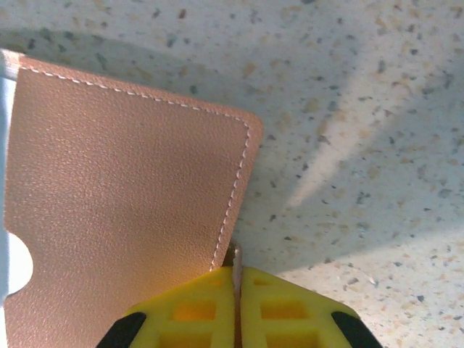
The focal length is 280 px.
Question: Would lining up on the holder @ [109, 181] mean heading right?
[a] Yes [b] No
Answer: b

